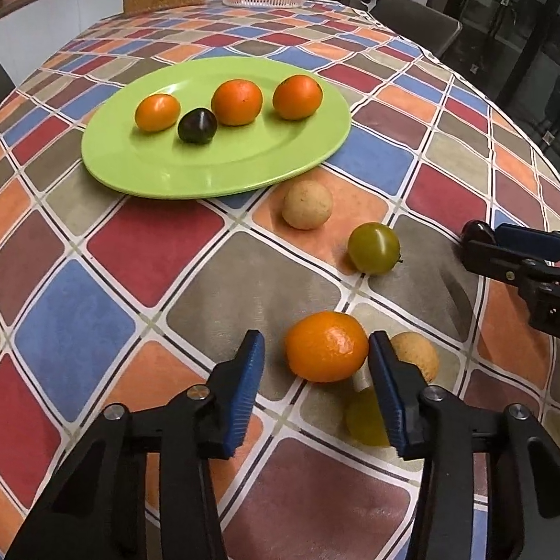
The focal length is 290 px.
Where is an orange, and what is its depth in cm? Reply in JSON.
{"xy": [325, 347], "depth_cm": 10.9}
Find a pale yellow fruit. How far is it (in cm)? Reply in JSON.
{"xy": [307, 206], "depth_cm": 15.3}
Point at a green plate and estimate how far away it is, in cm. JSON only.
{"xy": [269, 150], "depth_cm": 19.0}
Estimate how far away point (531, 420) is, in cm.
5.8
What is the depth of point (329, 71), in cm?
30.7
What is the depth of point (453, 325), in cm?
15.2
